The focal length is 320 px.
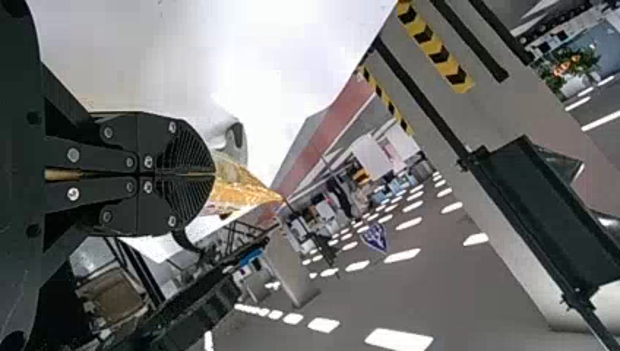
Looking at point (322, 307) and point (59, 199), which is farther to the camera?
point (322, 307)

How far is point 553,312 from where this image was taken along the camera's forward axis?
2.313 m

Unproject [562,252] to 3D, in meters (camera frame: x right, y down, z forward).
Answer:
(1.148, 0.357, 1.431)

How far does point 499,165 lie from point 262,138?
1323 millimetres

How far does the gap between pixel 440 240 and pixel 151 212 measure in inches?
259.72

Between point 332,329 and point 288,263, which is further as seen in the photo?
point 288,263

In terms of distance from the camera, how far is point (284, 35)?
417 mm

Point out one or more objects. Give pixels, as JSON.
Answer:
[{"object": "golden bag", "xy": [240, 187]}]

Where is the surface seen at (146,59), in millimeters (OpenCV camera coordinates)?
(-167, -117, 322)

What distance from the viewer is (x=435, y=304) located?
160.02 inches

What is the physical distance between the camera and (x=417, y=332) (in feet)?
12.245

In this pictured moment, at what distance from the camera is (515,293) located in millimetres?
3152

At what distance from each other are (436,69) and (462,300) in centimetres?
283.8

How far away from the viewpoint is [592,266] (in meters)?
1.375

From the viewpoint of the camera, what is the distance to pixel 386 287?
18.470 feet

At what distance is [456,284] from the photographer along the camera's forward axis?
4191 millimetres

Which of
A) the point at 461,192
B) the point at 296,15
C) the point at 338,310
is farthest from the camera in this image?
the point at 338,310

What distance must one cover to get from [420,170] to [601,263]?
310.57 inches
